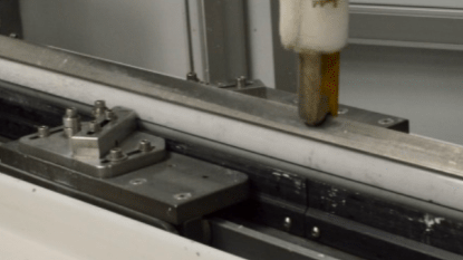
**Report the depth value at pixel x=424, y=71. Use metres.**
4.390 metres.

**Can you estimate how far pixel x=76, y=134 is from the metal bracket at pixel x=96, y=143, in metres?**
0.061 metres.

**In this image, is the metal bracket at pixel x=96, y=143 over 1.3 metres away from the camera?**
Yes.

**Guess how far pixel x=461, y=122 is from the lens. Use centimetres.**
439.7 centimetres.

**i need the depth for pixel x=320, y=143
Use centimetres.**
298.0 centimetres.

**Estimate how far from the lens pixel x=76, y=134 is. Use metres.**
3.104 metres.

